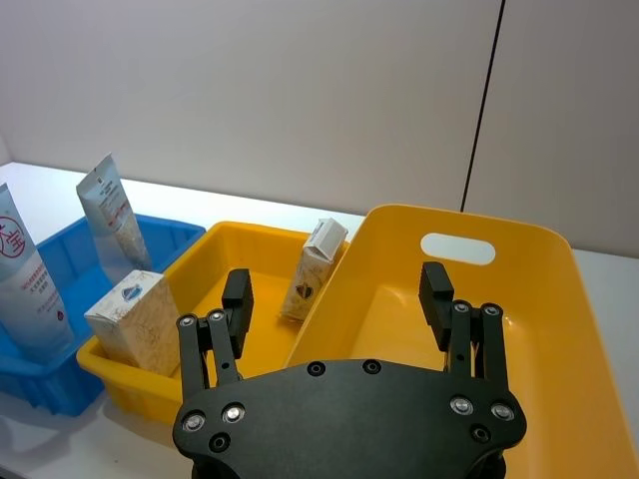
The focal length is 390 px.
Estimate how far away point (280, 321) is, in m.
0.457
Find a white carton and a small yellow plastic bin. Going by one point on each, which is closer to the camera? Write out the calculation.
White carton: at (132, 321), depth ≈ 31.4 cm
Small yellow plastic bin: at (366, 314), depth ≈ 45.8 cm
Depths: 31.4 < 45.8
Closer to the camera: white carton
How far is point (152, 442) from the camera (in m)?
0.338
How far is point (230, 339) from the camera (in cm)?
14.9
